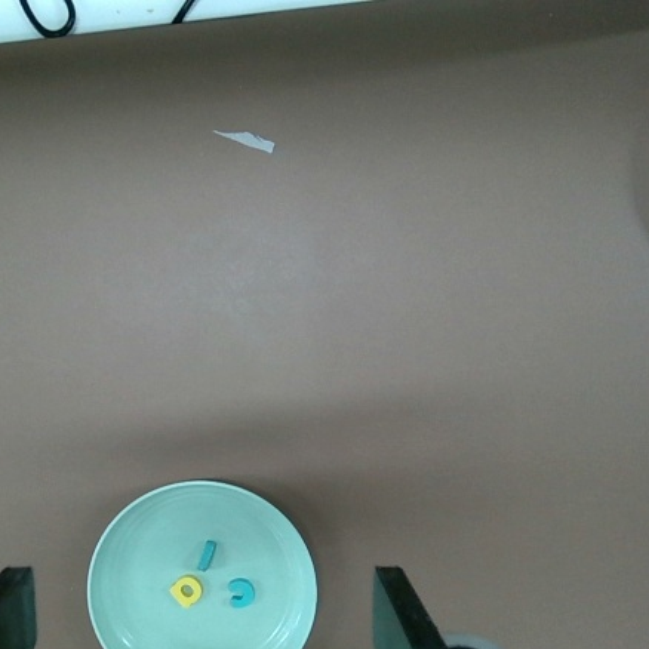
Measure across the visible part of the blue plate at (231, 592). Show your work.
Physical size ≈ 19.7 cm
Endpoints: (88, 592), (316, 592)
Size in the image = 316 - 88 = 228 px
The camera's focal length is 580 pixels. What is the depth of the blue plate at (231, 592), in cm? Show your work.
Distance from the camera = focal length * physical size / size in the image = 580 * 19.7 / 228 = 50.1 cm
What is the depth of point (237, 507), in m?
0.505
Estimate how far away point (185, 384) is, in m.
0.510
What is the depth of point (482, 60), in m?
0.493
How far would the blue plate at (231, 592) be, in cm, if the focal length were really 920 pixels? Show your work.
Distance from the camera = focal length * physical size / size in the image = 920 * 19.7 / 228 = 79.5 cm
